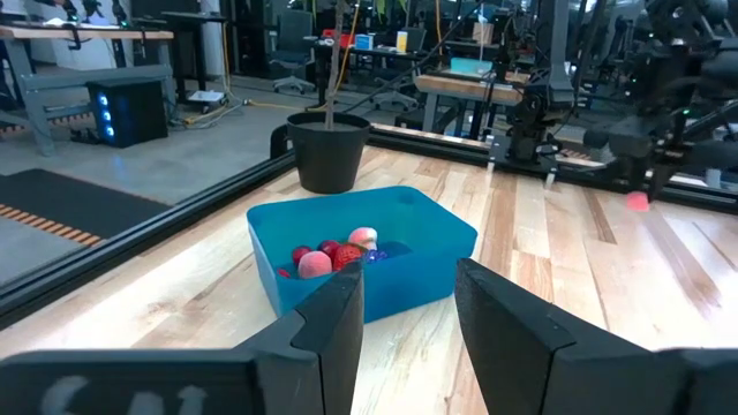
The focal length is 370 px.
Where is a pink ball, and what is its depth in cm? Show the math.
Position in the image: (316, 264)
Edge pixels: (299, 265), (331, 265)
Size in the image = 331 − 299 = 32 px
Real size ≈ 3.1 cm
Distance = focal length × real size / size in the image = 370 × 3.1 / 32 = 35.8 cm
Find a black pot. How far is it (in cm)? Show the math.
Position in the image: (329, 150)
Edge pixels: (295, 152), (361, 152)
Size in the image = 361 − 295 = 66 px
Real size ≈ 9.4 cm
Distance = focal length × real size / size in the image = 370 × 9.4 / 66 = 52.7 cm
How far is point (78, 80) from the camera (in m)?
2.842
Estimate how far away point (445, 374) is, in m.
0.281
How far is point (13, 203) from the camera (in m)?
2.111
